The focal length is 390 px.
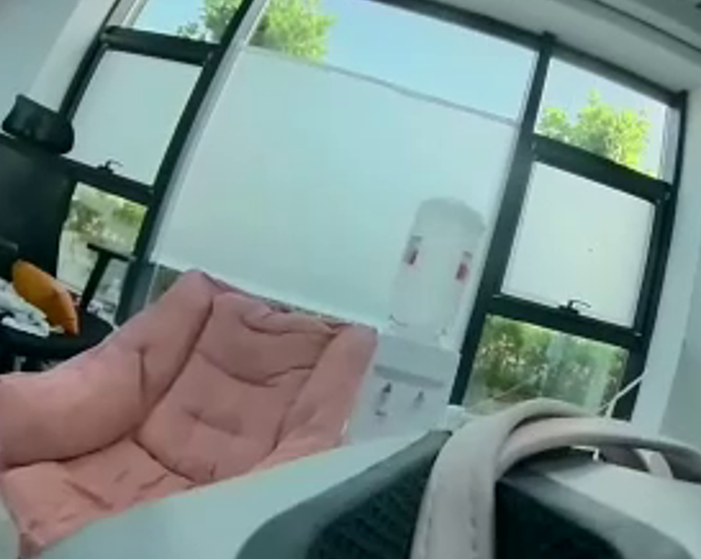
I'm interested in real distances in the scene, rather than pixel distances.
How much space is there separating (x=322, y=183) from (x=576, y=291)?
147.1 centimetres

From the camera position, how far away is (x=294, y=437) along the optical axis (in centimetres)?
87.2

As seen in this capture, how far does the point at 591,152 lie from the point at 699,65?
34.95 inches

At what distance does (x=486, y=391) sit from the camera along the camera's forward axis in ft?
6.289

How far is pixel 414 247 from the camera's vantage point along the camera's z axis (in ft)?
4.535

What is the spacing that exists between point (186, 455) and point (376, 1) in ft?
7.906

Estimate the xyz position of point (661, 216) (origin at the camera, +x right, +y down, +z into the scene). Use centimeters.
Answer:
(173.4, -33.9, 172.9)

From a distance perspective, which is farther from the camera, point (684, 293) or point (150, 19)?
point (150, 19)

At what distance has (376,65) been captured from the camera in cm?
202.6

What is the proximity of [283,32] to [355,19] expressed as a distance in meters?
0.434

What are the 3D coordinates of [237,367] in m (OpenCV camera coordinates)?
(-0.329, 0.255, 1.148)

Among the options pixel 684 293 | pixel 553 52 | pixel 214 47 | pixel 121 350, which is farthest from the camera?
pixel 214 47

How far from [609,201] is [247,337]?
192.3 centimetres

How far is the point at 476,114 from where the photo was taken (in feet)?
6.378

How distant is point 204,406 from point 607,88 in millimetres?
2576

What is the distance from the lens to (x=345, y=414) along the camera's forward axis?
0.935 m

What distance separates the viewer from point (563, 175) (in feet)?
6.027

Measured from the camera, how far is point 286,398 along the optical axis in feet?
3.534

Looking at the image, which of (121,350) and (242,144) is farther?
(242,144)

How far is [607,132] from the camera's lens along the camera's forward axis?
6.086 feet

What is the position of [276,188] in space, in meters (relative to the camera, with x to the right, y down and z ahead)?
(-0.401, -0.473, 2.065)

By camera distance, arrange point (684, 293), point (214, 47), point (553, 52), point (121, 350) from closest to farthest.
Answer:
point (121, 350)
point (684, 293)
point (553, 52)
point (214, 47)

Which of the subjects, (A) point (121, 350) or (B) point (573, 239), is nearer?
(A) point (121, 350)
